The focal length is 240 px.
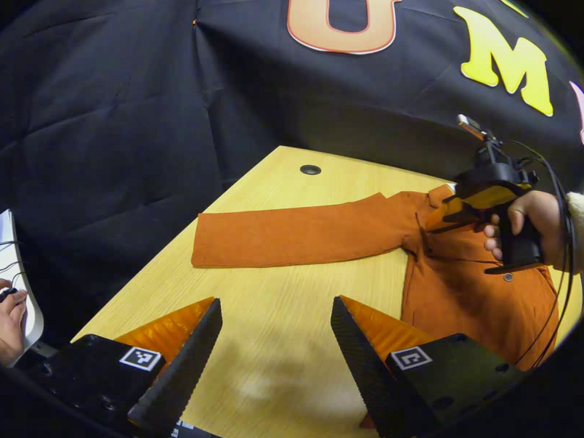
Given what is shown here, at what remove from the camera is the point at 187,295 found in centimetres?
26.6

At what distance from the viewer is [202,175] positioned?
713mm

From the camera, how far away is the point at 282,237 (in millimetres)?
374

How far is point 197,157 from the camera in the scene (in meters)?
0.665

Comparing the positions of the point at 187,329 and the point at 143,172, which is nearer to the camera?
the point at 187,329

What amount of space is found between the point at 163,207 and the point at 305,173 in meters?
0.484

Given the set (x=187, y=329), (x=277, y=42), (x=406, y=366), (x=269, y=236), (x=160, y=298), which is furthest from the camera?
(x=277, y=42)

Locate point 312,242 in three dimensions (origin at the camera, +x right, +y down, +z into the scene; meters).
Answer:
(0.033, 0.042, 0.370)

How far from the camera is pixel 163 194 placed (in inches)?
26.29

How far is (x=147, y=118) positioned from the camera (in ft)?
1.609

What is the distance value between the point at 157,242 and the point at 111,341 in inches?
31.11

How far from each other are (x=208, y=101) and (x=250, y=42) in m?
0.242

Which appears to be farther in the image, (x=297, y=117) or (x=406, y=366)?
(x=297, y=117)

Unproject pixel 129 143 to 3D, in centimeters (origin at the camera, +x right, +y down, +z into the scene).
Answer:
(-45.2, -23.5, 50.0)

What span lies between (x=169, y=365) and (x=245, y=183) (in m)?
0.497

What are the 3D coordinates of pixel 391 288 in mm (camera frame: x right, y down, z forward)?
(139, 110, 291)

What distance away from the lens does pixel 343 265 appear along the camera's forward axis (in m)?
0.331

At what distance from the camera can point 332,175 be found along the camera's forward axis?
0.584 metres

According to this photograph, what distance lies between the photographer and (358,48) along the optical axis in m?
0.403

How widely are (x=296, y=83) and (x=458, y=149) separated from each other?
0.493 metres

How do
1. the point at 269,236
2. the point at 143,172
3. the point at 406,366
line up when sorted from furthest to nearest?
the point at 143,172 → the point at 269,236 → the point at 406,366

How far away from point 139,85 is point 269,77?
1.193 feet

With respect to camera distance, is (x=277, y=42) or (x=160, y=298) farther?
(x=277, y=42)
